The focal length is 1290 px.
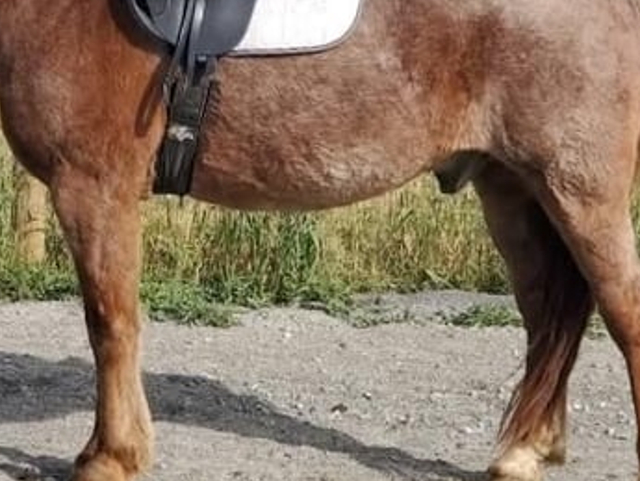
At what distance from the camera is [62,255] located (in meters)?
7.12

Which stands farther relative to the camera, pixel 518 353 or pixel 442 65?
pixel 518 353

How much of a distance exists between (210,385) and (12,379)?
84 cm

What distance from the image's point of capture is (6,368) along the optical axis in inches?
219

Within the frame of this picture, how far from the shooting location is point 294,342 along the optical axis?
6233mm

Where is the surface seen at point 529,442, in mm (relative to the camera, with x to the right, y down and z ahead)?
(679, 658, 4325)

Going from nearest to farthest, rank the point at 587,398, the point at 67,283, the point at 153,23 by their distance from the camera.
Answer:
the point at 153,23, the point at 587,398, the point at 67,283

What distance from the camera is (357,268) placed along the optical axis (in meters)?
7.35

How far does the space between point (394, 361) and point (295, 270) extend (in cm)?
120

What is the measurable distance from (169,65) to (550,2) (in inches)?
45.1

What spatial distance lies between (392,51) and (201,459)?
1.60 metres

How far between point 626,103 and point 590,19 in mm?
273

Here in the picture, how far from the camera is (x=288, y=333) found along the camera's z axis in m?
6.39

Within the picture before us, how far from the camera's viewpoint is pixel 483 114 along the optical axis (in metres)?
3.94

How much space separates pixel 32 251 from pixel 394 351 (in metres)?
2.12

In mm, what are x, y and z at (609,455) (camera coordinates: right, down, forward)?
(1037, 773, 4805)

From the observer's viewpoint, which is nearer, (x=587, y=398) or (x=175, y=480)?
(x=175, y=480)

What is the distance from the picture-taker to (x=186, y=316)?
650 cm

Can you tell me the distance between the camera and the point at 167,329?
6.33 meters

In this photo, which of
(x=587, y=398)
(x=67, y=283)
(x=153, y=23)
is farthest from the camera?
(x=67, y=283)

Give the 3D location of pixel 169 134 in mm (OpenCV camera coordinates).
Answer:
(-449, -316, 3833)

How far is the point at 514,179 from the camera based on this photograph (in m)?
4.32
